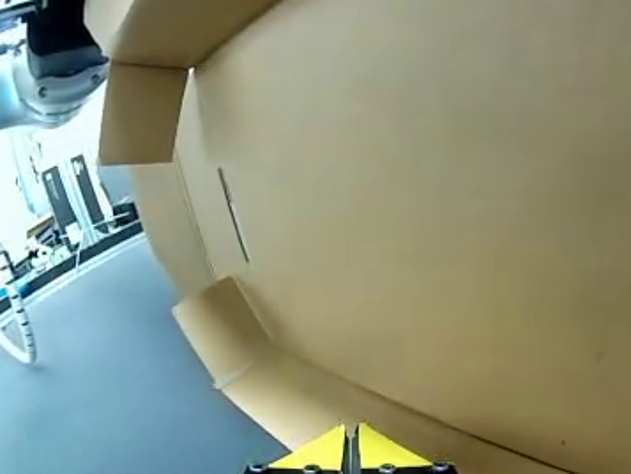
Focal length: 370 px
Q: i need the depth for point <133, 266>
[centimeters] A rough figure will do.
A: I'd say 45 centimeters.
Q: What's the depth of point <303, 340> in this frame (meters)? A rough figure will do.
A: It's about 0.16 meters away.
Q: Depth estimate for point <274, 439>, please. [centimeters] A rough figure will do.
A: Close to 12 centimeters.
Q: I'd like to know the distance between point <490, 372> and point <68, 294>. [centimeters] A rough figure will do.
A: About 53 centimeters apart.
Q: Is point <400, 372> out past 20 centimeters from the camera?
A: no
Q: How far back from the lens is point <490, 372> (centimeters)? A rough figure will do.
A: Looks like 9 centimeters.
